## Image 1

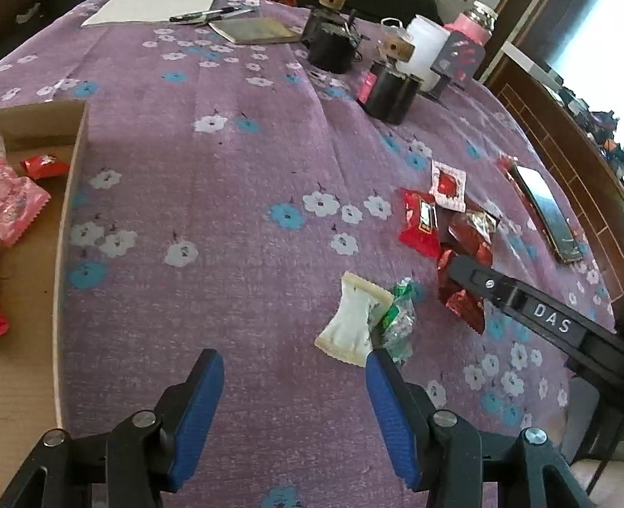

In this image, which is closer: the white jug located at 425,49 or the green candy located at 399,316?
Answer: the green candy
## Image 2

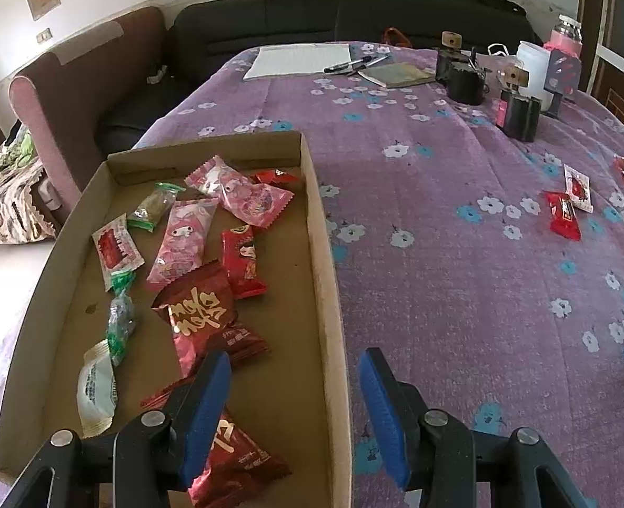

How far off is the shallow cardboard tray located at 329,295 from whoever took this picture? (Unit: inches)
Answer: 7.0 inches
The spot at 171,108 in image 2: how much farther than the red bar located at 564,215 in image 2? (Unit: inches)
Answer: 37.0 inches
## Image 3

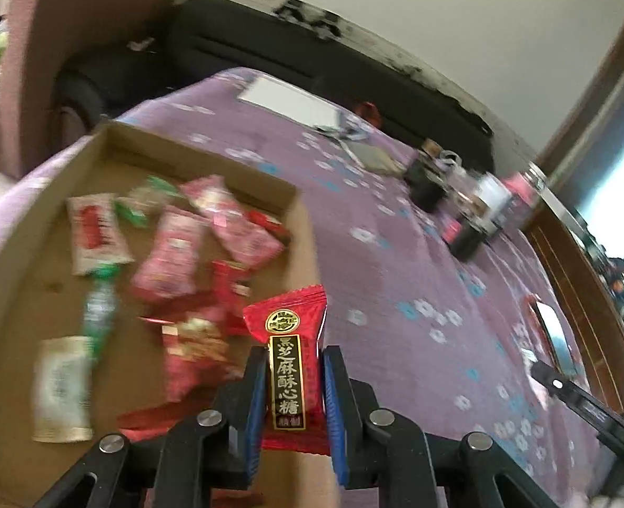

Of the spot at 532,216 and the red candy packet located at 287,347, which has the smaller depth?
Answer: the red candy packet located at 287,347
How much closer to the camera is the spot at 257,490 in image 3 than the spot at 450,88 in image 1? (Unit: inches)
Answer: 12.9 inches
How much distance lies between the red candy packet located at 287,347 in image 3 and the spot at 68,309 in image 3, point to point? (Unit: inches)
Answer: 5.7 inches
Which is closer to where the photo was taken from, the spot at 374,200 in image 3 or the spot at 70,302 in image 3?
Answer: the spot at 70,302 in image 3
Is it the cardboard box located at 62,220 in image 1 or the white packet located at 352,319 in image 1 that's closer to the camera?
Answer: the cardboard box
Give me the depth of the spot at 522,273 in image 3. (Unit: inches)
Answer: 22.2 inches
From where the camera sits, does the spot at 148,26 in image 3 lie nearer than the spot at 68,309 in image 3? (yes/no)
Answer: no
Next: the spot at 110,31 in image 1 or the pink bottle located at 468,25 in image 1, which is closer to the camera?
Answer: the spot at 110,31 in image 1
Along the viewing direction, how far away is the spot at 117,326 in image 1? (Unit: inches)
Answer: 5.4 inches
